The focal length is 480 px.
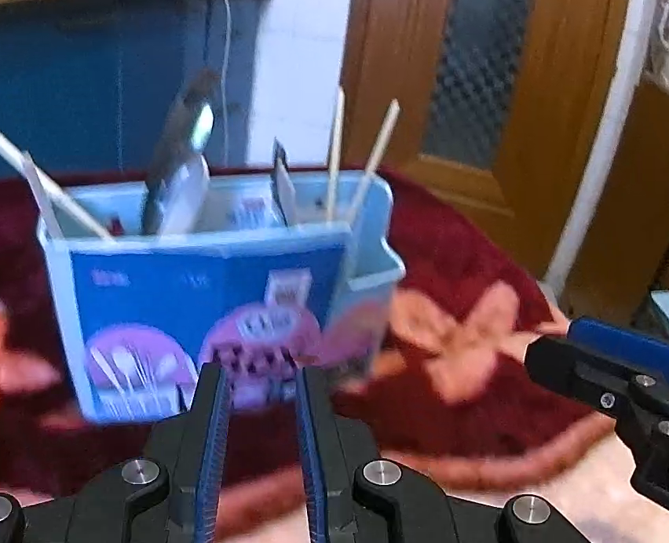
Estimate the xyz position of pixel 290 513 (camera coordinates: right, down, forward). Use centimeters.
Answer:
(-1.8, 11.7, 21.4)

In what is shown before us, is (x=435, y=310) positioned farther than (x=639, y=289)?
No

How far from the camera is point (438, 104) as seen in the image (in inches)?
57.33

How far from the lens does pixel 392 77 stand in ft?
4.687

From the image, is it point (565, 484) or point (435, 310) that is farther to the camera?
point (435, 310)

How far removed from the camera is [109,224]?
241 millimetres

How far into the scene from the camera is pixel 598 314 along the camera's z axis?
128.7cm

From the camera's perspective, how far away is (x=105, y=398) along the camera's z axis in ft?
0.751

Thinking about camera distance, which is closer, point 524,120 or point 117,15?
point 117,15

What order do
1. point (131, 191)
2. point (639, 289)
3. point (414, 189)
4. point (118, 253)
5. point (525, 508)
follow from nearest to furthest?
point (525, 508) → point (118, 253) → point (131, 191) → point (414, 189) → point (639, 289)

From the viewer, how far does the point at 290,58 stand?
147.9 centimetres

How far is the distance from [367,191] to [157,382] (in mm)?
168

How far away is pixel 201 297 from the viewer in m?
0.206

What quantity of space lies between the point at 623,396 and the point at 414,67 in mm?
1448

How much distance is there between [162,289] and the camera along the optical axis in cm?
19.8

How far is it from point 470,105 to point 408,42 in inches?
10.91

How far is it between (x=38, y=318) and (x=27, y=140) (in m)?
0.498

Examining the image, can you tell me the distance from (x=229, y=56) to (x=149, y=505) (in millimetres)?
1405

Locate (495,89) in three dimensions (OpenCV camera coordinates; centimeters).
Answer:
(52.3, -56.3, 139.6)

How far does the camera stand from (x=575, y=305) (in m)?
1.435

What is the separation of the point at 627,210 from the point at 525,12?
25.80 inches

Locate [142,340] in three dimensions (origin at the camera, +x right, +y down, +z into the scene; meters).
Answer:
(-0.088, 0.033, 0.211)

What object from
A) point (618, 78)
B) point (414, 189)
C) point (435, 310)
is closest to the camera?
point (435, 310)
